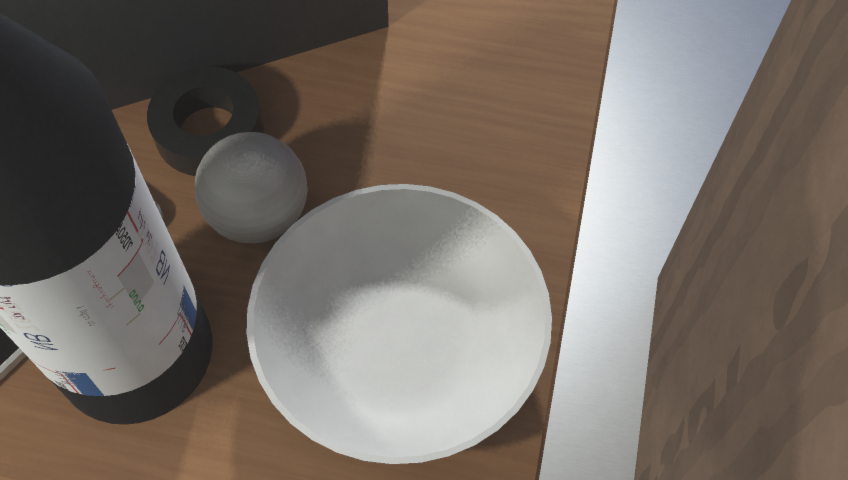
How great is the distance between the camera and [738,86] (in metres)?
1.523

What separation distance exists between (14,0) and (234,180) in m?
0.133

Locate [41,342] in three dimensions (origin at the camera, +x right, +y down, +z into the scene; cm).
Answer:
(-14.6, 3.9, 37.6)

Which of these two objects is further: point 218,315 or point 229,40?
point 229,40

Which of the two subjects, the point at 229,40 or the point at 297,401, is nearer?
the point at 297,401

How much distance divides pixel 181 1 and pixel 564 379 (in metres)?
0.902

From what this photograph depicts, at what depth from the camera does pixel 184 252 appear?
50.7 centimetres

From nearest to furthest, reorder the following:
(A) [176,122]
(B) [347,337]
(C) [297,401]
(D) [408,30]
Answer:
(C) [297,401] → (B) [347,337] → (A) [176,122] → (D) [408,30]

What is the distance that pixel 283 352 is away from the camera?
0.466m

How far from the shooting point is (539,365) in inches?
17.65

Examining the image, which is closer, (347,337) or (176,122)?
(347,337)

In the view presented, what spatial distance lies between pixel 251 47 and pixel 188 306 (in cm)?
18.1

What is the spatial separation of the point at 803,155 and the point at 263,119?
0.417 metres

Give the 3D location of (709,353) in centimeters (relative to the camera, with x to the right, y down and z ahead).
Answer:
(27.0, 10.7, 93.0)

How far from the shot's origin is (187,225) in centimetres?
51.5

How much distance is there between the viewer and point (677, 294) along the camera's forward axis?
117.5 centimetres

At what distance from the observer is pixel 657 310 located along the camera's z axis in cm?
130.8

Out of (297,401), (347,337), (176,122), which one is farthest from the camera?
(176,122)

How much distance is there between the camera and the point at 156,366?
425 mm

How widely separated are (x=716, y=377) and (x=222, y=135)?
1.791 feet

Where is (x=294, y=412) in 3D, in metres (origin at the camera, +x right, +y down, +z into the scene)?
(-0.058, 0.077, 0.441)

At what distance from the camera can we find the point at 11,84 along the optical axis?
0.284 metres

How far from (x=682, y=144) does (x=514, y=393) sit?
43.29 inches
